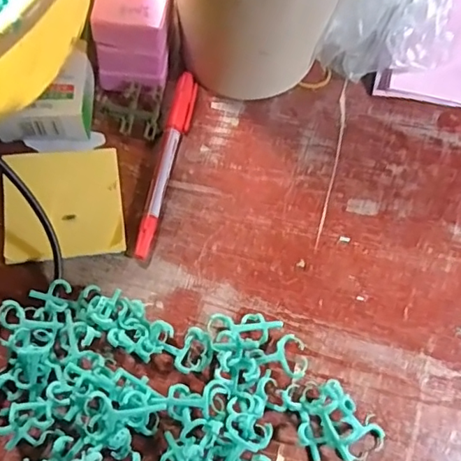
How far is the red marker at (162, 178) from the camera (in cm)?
34.8
